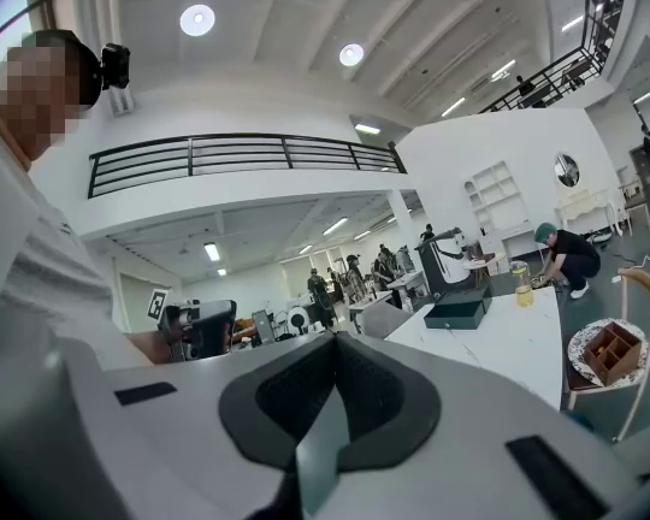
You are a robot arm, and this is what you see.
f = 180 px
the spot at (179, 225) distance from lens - 2.5 m.
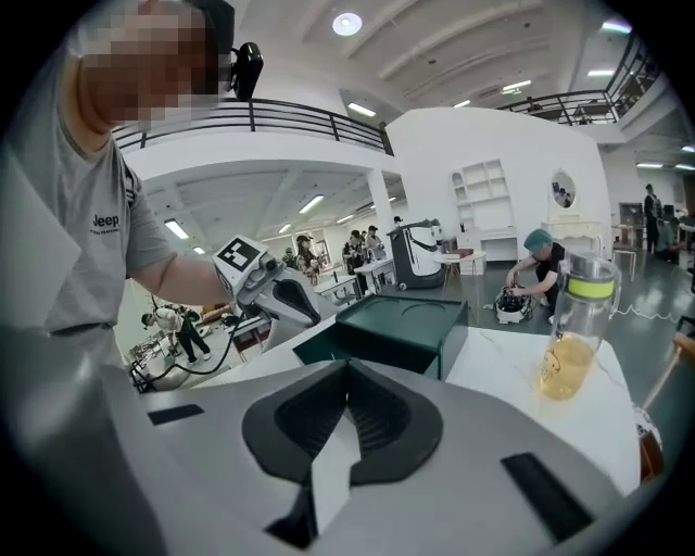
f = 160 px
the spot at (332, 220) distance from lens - 5.5 m.
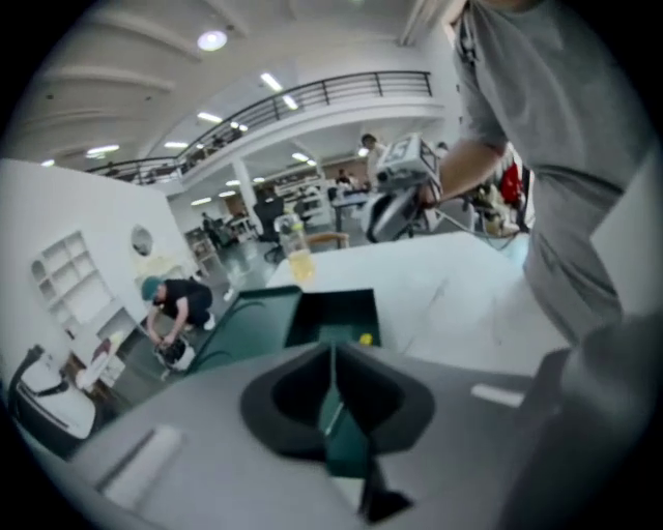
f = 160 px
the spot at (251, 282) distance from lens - 2.1 m.
